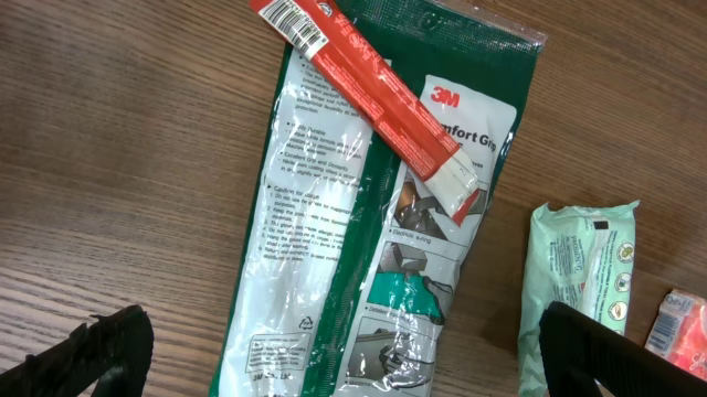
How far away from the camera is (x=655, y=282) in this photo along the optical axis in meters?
0.255

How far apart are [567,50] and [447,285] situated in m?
0.161

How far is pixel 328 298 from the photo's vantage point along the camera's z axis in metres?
0.202

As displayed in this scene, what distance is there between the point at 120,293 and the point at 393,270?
0.149 metres

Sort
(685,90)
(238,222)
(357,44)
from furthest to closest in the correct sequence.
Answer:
(685,90) → (238,222) → (357,44)

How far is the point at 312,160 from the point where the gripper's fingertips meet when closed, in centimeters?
10.8

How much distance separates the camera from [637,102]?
0.763 ft

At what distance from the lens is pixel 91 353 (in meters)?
0.070

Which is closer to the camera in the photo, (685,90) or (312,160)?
(312,160)

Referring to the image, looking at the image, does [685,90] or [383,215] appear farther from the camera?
[685,90]

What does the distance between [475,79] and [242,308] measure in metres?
0.176

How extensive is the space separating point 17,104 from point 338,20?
0.160m

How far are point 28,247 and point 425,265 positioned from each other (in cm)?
20.9

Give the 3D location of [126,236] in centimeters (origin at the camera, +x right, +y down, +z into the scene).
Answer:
(-12.0, 2.0, 18.8)

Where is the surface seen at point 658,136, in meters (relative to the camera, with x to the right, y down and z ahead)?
(0.205, -0.042, 0.239)

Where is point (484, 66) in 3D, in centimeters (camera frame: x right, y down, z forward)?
(7.3, -7.5, 20.1)

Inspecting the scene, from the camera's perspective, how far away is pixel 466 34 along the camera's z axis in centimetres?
20.0

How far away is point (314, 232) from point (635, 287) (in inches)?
9.22

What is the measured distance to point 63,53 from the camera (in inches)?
6.76

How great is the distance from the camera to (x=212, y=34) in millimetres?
182

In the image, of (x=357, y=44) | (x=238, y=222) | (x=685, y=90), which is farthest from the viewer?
(x=685, y=90)

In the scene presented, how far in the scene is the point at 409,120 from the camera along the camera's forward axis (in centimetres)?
18.0

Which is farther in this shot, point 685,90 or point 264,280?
point 685,90

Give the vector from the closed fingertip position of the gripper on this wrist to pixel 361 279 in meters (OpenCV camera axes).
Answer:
(0.005, 0.012, 0.108)

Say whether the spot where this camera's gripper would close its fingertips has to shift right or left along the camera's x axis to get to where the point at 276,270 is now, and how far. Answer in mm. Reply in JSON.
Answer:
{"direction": "left", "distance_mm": 40}

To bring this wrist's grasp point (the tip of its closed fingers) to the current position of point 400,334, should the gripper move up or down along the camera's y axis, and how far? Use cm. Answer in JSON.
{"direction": "down", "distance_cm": 4.6}

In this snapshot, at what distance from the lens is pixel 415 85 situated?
189 mm
